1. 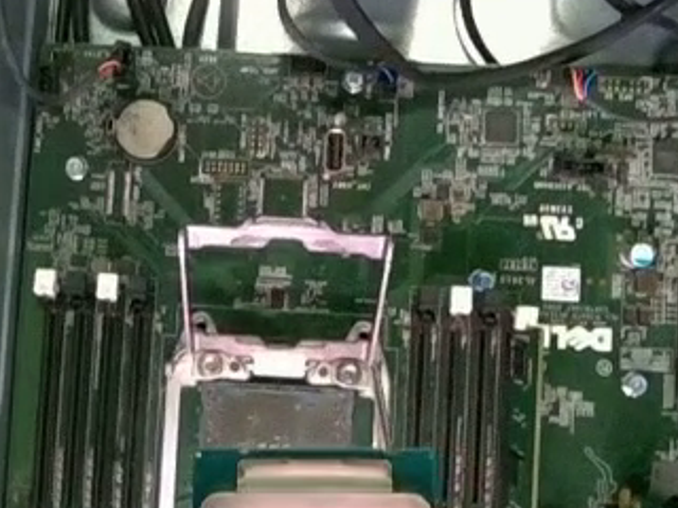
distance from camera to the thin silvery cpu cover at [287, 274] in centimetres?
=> I'd say 28.9 cm.
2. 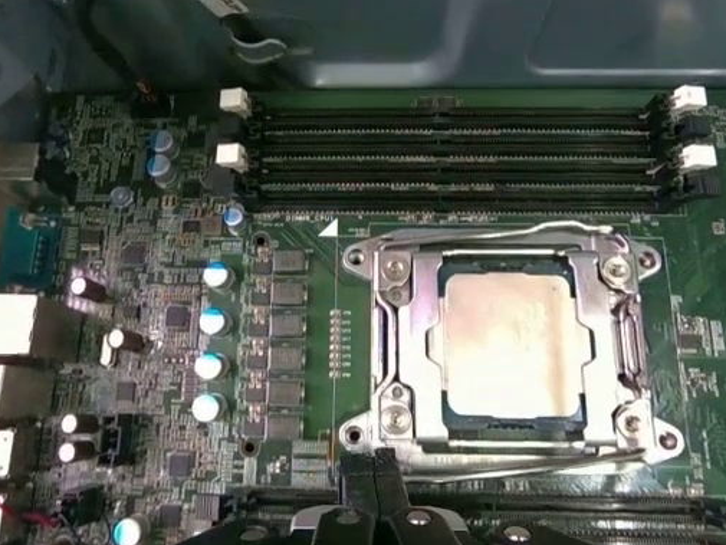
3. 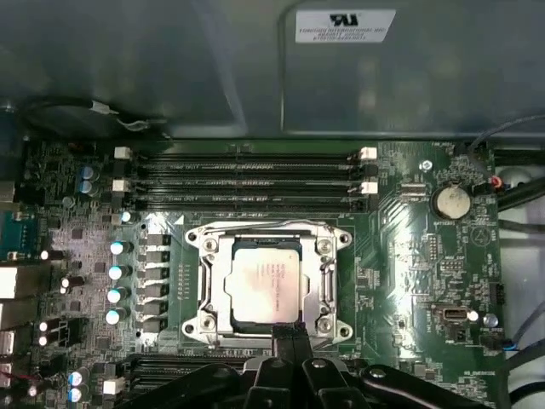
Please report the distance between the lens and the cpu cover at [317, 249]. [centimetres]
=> It's about 20.3 cm away.
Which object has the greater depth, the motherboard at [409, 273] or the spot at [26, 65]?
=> It's the motherboard at [409, 273].
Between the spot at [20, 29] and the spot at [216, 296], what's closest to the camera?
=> The spot at [20, 29] is closest.
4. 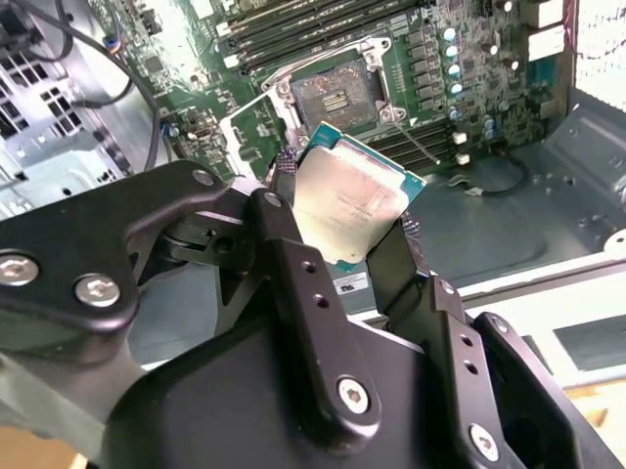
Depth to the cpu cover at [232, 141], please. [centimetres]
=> I'd estimate 27.4 cm.
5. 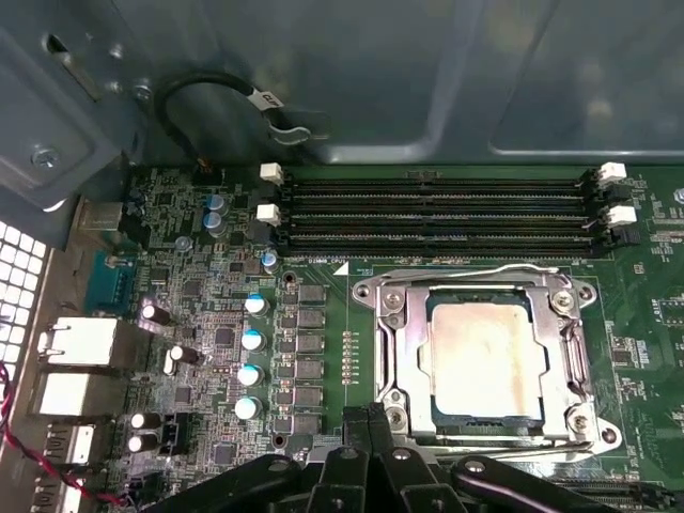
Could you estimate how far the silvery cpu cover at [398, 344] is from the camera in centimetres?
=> Roughly 16.9 cm from the viewpoint.
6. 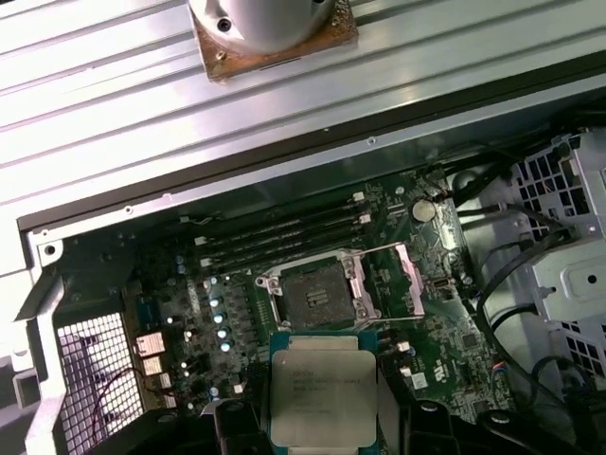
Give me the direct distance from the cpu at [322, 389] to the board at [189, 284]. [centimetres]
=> They're about 23.1 cm apart.
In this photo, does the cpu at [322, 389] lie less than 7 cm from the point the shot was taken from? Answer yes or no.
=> no
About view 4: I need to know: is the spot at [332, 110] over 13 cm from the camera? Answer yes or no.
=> yes
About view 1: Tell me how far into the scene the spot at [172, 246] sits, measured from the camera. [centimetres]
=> Looks like 28.6 cm.
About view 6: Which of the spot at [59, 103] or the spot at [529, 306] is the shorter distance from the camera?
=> The spot at [529, 306] sits closer.
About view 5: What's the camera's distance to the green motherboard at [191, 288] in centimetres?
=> That's 18.6 cm.
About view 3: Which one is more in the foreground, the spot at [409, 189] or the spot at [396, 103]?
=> The spot at [396, 103].
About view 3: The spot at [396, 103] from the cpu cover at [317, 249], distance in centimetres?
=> I get 9.1 cm.
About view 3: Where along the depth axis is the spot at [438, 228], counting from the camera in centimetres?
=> Roughly 20.8 cm.
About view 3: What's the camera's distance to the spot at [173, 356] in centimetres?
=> Looks like 20.2 cm.
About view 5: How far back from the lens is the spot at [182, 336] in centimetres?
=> It's roughly 17.9 cm from the lens.
